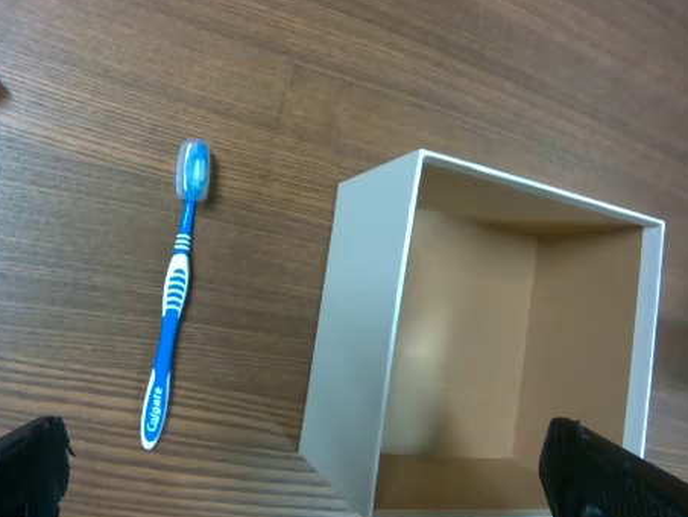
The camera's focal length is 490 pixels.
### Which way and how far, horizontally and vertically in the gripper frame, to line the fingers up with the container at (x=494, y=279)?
Right 14.7 cm, down 10.6 cm

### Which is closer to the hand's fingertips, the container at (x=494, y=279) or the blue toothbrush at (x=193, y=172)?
The blue toothbrush

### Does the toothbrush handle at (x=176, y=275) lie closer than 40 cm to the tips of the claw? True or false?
True

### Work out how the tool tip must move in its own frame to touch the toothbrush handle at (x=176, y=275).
Left 7.6 cm, down 6.0 cm, forward 18.8 cm

